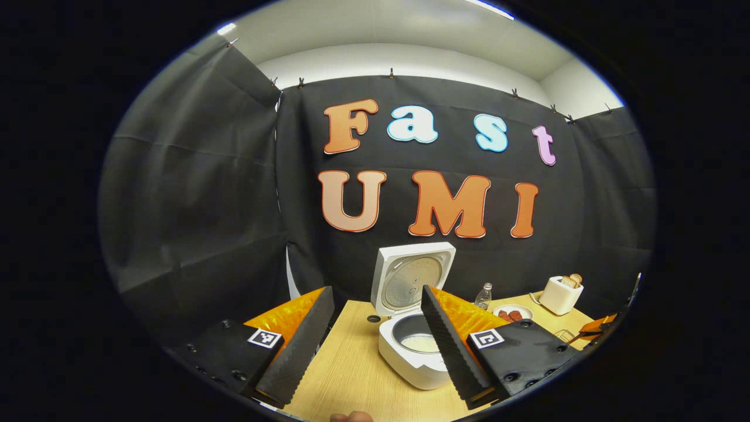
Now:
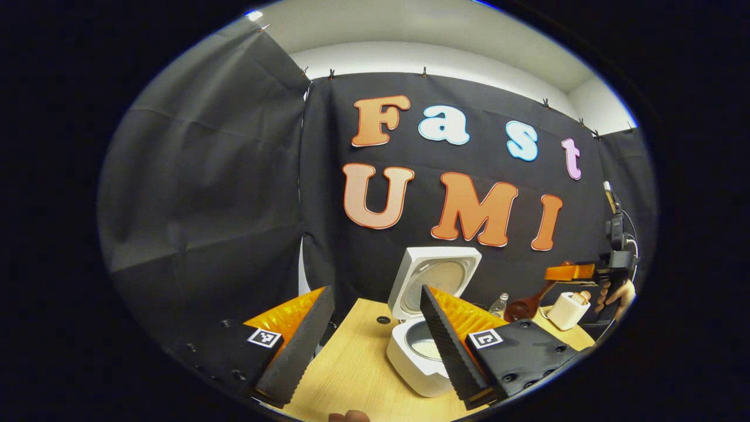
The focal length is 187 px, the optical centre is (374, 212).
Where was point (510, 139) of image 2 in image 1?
[478, 133]
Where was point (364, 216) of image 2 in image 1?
[342, 221]
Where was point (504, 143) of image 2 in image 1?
[473, 137]
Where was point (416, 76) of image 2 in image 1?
[383, 78]
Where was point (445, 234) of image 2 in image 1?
[422, 230]
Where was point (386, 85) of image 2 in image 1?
[354, 89]
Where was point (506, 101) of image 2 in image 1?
[473, 95]
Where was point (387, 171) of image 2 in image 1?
[360, 175]
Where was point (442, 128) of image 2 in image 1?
[410, 128]
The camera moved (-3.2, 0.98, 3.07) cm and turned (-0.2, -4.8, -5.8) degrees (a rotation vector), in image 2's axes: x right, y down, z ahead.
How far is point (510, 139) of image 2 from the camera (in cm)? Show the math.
Same point in image 1: (478, 133)
Lens distortion: too large to triangulate
Estimated depth ≈ 64.5 cm
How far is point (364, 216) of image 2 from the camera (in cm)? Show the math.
Same point in image 1: (342, 221)
Lens distortion: small
Without the rotation = (342, 221) rotated by (0.2, 4.8, 5.8) degrees = (357, 218)
Disparity in x = 357 − 364 = -7 px, too small to triangulate
Estimated depth ≈ 85.1 cm
